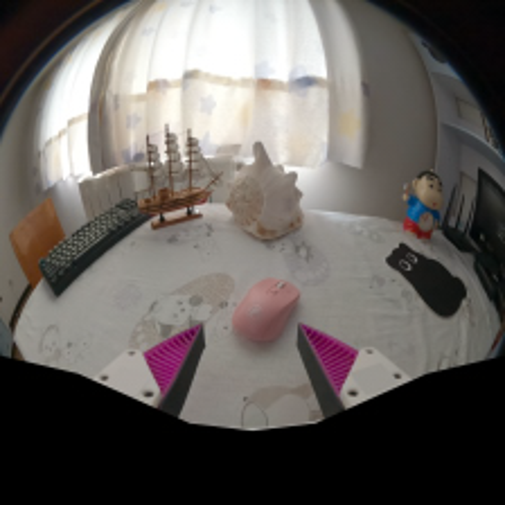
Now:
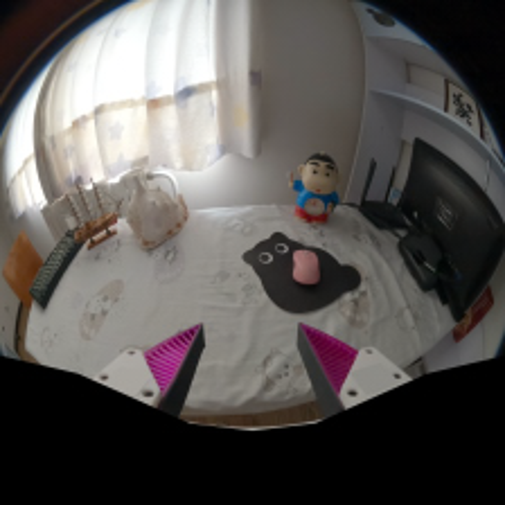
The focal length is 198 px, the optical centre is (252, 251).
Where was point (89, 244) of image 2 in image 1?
[156, 222]
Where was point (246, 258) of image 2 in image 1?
[390, 263]
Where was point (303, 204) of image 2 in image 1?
[417, 217]
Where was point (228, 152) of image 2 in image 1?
[330, 159]
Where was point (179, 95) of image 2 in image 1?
[296, 82]
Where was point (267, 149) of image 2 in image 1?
[366, 164]
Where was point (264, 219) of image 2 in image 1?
[384, 230]
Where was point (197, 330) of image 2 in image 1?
on the gripper
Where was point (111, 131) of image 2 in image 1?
[202, 103]
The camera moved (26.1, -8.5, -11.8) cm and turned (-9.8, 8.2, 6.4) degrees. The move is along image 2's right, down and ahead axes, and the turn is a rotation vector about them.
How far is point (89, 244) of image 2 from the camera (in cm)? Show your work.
Match in image 1: (156, 222)
Lens distortion: too large to triangulate
Depth ≈ 49.6 cm
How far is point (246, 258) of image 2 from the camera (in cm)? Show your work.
Match in image 1: (390, 263)
Lens distortion: too large to triangulate
Depth ≈ 50.9 cm
